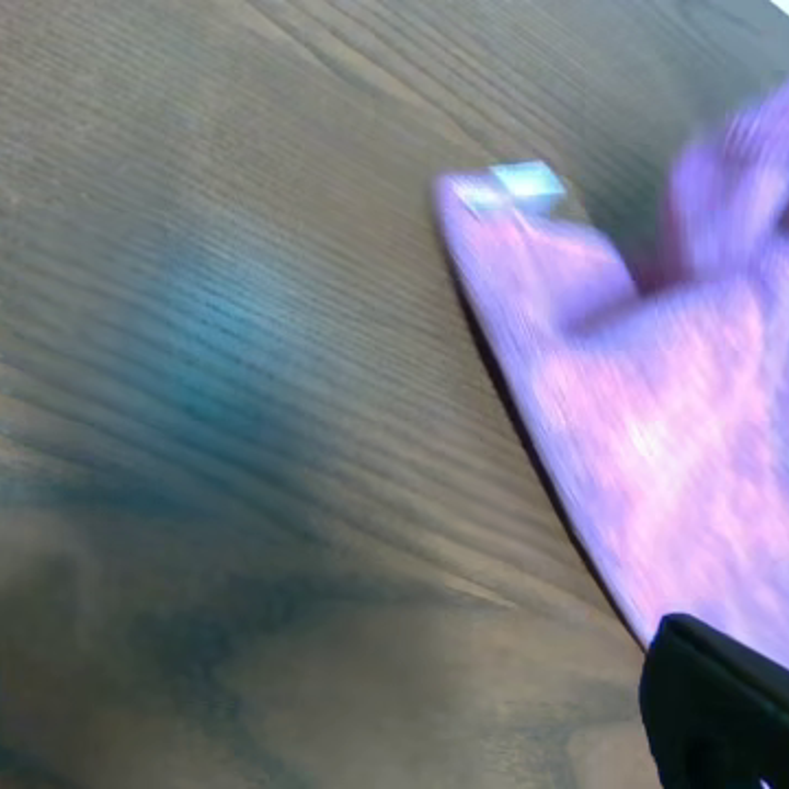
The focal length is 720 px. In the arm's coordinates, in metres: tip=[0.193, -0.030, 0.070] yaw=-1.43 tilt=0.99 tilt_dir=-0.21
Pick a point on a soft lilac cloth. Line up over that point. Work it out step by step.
Soft lilac cloth: at (711, 500)
Spot straight below the gripper: (135, 682)
Gap right in the picture: about 0.205 m
Gap up in the picture: about 0.069 m
Picture right, in the arm's axes = (cos(yaw), sin(yaw)) = (cos(-1.43), sin(-1.43)) = (0.140, -0.990)
Picture up, in the arm's axes = (-sin(yaw), cos(yaw)) = (0.990, 0.140)
Move = gap right * picture right + gap up * picture up = 0.205 * (0.140, -0.990) + 0.069 * (0.990, 0.140) = (0.097, -0.193) m
Goal = tip + move = (0.193, -0.030) + (0.097, -0.193) = (0.290, -0.223) m
Length of the move = sqrt(0.097^2 + (-0.193)^2) = 0.216 m
Lined up already (within 0.02 m)? 0.216 >= 0.02, so no
